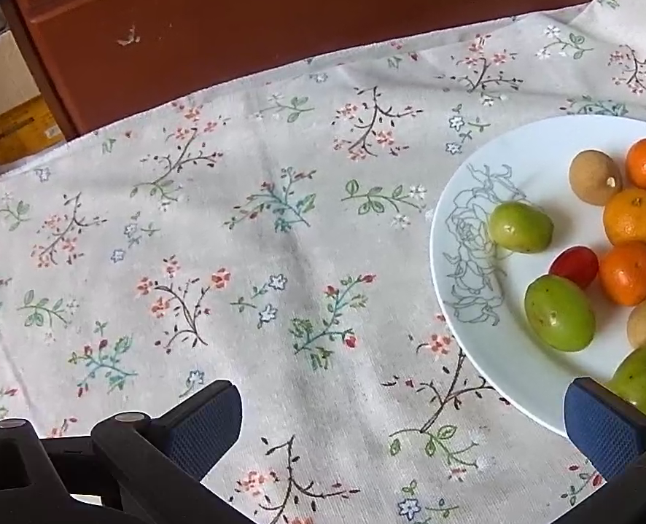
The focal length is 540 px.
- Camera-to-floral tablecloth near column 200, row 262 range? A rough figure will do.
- 11 in
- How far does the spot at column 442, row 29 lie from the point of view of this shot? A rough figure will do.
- 14 in
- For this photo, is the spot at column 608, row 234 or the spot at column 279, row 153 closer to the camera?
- the spot at column 608, row 234
